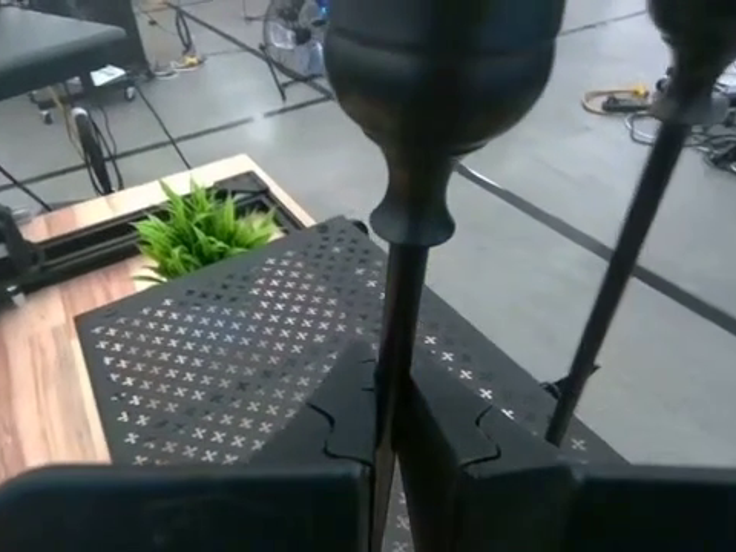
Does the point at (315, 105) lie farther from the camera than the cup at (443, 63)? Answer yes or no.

Yes.

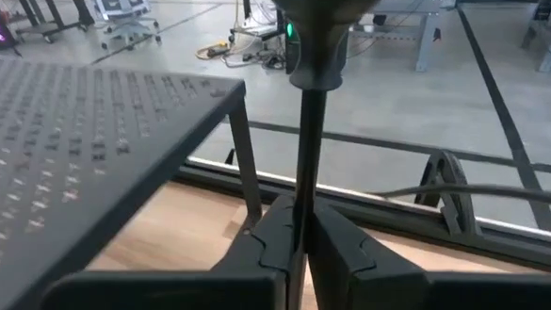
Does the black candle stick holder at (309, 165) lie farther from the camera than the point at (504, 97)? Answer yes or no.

No.

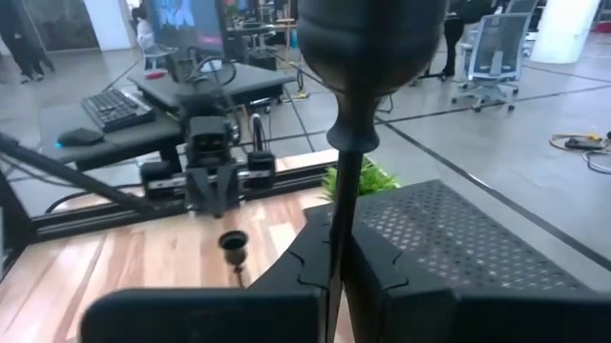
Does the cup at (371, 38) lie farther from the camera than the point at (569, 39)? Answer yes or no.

No.

